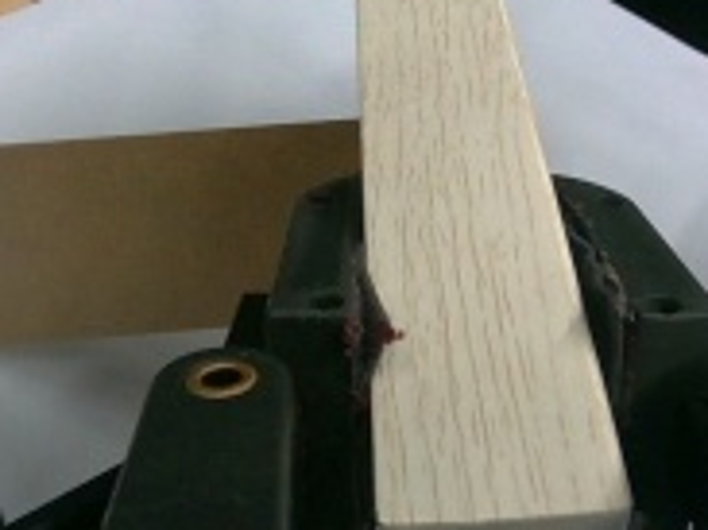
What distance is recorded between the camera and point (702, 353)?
72mm

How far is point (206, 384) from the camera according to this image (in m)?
0.07

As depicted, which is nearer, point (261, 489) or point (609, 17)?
point (261, 489)

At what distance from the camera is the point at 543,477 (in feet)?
0.21

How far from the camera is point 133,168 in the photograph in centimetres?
24.6

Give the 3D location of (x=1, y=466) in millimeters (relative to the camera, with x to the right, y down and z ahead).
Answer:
(-100, 57, 244)

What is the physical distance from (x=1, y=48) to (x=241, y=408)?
336 mm

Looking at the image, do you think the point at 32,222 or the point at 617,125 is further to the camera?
the point at 617,125

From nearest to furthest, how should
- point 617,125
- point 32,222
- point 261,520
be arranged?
point 261,520 → point 32,222 → point 617,125

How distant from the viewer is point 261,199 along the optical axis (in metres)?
0.24

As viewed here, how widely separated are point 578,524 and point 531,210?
0.03 metres

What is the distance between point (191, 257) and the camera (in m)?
0.24

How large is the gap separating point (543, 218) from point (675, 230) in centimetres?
35.5

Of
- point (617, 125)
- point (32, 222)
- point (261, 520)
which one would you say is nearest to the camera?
point (261, 520)

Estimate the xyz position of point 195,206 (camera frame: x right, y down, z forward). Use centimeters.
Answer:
(-4.5, -1.7, 24.3)

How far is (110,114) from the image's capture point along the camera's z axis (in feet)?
1.14

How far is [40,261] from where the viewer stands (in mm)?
256

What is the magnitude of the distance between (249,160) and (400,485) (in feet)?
0.61

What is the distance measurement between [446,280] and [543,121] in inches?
14.82

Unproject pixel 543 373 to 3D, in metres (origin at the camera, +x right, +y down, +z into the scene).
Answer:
(0.015, 0.009, 0.067)

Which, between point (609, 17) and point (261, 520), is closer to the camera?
point (261, 520)

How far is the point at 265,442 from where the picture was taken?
6.6 cm

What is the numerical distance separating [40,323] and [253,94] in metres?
0.16
